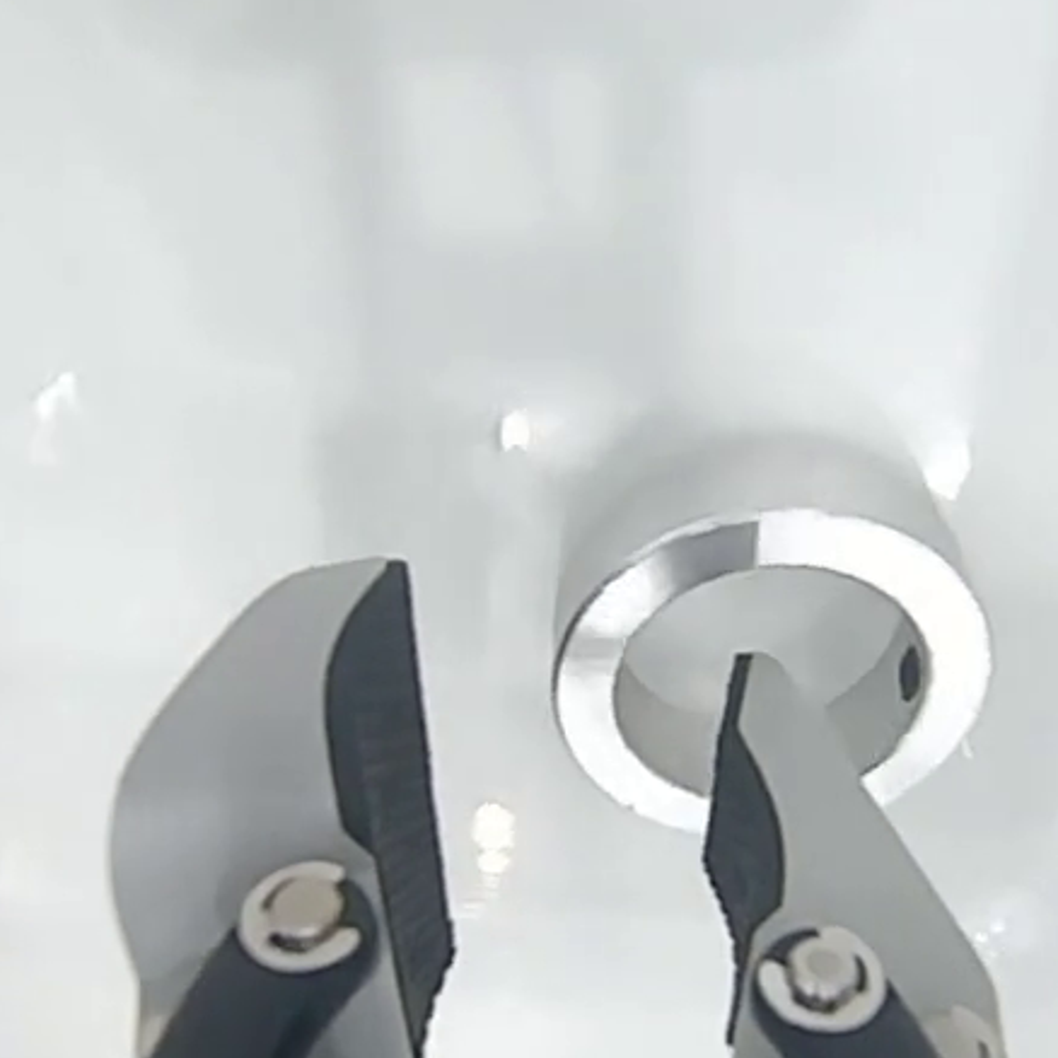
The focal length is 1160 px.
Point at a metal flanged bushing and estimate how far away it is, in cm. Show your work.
Pixel: (812, 556)
Opposite edges: (555, 658), (976, 599)
Span in the image = √((976 - 555)² + (658 - 599)²) = 425 px
Physical span ≈ 4.7 cm
Depth = focal length · physical span / span in the image = 1160 · 4.7 / 425 = 12.8 cm
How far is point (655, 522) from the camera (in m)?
0.126
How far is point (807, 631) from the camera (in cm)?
13.9
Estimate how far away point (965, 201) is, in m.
0.108
